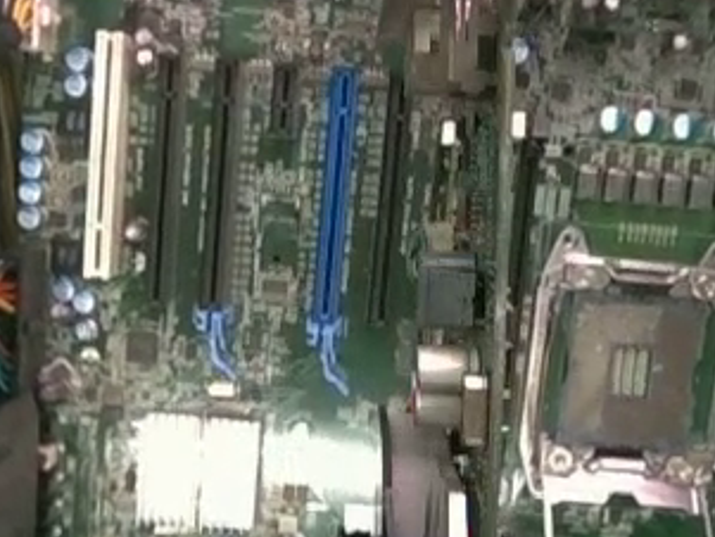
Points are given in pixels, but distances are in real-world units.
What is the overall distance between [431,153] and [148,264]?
11.0 centimetres

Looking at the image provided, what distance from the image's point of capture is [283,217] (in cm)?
34.3

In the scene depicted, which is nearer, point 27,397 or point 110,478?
point 27,397

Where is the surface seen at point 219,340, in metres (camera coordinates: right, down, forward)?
(-0.049, 0.026, 0.336)

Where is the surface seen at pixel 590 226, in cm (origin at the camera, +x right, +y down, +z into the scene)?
(8.6, -1.5, 34.3)

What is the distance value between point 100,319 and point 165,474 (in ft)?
0.205

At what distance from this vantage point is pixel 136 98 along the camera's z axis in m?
0.338

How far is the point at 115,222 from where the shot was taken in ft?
1.099

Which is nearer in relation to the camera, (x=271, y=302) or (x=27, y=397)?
(x=27, y=397)

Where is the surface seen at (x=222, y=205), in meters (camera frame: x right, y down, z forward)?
(-0.048, -0.022, 0.336)

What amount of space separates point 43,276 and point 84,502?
88 millimetres

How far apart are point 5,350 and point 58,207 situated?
0.180ft

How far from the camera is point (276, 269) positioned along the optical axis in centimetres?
34.5

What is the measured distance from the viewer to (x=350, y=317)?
0.346 metres

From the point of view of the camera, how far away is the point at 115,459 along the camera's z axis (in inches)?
13.99

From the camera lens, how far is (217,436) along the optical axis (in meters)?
0.350

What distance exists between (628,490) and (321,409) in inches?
4.64

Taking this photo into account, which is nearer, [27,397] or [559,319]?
[27,397]

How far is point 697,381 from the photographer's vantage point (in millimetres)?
348

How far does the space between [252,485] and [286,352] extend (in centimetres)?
5.2

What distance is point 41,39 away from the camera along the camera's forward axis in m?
0.320
